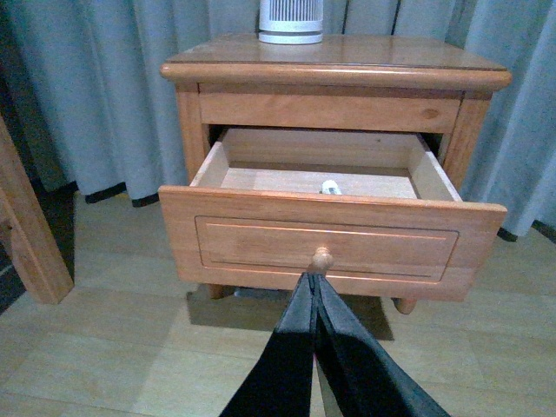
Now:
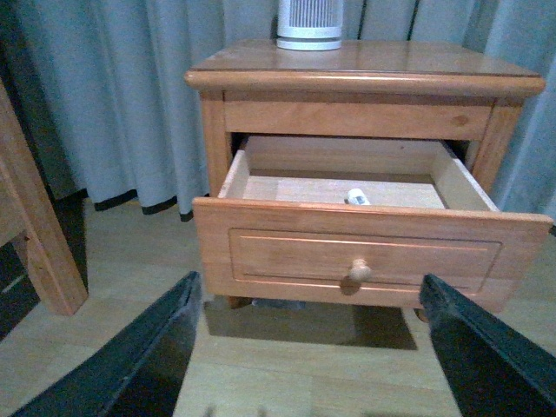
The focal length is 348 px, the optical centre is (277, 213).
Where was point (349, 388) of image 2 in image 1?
hidden
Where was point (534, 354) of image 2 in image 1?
on the gripper
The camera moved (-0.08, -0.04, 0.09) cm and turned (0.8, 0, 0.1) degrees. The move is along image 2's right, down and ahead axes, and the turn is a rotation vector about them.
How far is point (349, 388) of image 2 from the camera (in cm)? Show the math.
In image 1: hidden, so can't triangulate
Depth ≈ 60.1 cm
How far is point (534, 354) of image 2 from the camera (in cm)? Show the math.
In image 1: it moves with the camera, so can't triangulate
Depth ≈ 6.8 cm
